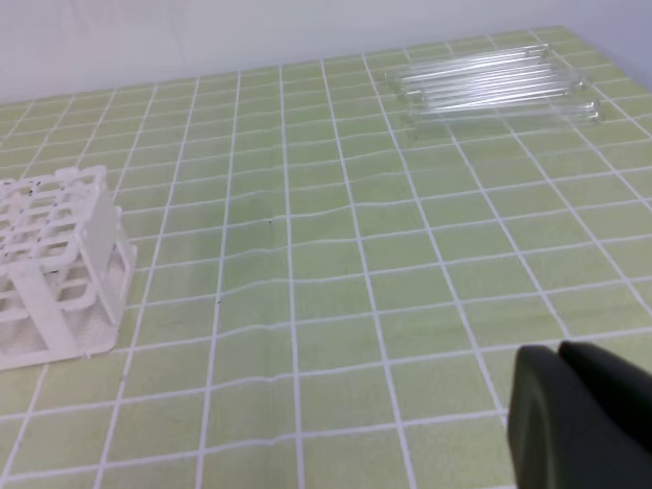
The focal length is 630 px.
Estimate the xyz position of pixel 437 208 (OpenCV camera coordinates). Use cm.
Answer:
(7.8, -2.6, 44.7)

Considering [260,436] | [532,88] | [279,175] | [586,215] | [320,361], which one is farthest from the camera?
[532,88]

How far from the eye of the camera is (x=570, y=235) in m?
0.404

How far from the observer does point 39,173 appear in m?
0.560

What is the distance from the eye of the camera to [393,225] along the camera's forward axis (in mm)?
433

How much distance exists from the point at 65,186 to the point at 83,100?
14.60 inches

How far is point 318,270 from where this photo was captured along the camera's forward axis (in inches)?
15.71

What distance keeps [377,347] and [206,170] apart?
26.4 centimetres

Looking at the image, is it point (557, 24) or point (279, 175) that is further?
point (557, 24)

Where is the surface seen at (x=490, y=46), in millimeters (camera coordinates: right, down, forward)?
(182, -219, 715)

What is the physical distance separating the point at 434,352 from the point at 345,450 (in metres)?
0.075

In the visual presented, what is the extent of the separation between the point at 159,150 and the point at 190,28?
21.0 cm

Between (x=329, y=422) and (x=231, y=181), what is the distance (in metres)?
0.265

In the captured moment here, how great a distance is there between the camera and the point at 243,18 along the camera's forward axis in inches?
28.26

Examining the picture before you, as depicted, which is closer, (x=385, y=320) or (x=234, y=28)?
(x=385, y=320)

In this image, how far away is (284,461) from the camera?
280mm

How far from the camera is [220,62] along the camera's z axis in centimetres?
74.1

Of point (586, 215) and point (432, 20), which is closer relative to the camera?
point (586, 215)

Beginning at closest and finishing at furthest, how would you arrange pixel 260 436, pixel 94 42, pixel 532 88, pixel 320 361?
pixel 260 436 < pixel 320 361 < pixel 532 88 < pixel 94 42

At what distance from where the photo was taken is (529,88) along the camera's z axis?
60.6 cm

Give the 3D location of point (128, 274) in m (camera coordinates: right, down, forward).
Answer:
(-0.125, 0.019, 0.401)

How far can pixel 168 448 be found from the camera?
0.292 meters

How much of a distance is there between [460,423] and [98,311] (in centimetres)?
20.9
